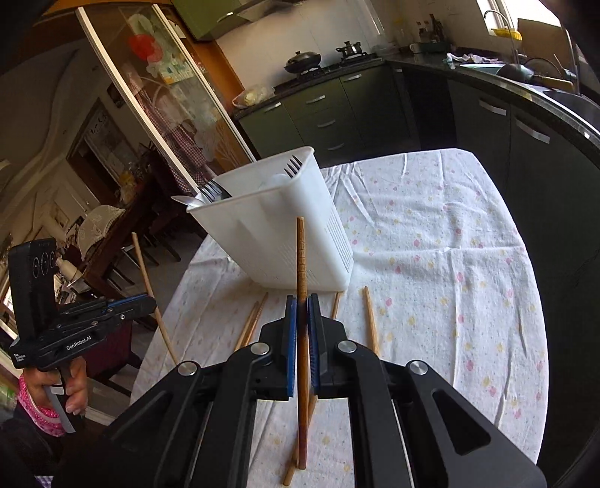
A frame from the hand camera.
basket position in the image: (278, 240)
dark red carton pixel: no dark red carton in this image
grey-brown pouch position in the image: not visible
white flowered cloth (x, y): (431, 263)
